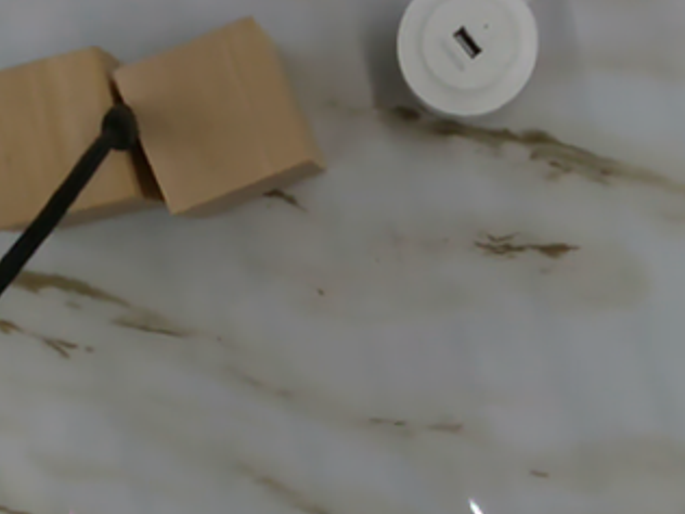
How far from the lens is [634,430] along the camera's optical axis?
434 millimetres

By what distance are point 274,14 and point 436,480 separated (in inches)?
8.77

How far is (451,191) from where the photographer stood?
44.0 cm

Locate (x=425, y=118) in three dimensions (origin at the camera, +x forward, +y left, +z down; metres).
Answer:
(0.440, -0.037, -0.062)

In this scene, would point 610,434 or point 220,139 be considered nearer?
point 220,139

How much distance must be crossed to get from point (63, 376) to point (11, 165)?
11.0 centimetres

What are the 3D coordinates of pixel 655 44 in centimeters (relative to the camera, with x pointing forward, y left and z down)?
(43.1, -13.7, -9.3)

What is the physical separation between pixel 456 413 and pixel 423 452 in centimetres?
2.3

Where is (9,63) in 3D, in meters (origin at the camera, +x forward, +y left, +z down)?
(0.455, 0.150, -0.087)

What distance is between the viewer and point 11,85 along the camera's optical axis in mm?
394

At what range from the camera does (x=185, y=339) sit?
0.45 meters

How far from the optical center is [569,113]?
43.5cm

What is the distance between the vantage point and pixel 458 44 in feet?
1.37

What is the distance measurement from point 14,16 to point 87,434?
0.19 m

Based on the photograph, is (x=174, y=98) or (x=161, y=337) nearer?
(x=174, y=98)

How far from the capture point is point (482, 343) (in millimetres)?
440

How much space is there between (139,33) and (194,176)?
0.10 m

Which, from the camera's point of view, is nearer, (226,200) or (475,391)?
(226,200)

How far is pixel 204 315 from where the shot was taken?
0.45 metres

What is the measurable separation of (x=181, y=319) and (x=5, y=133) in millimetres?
112

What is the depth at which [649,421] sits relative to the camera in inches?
17.07
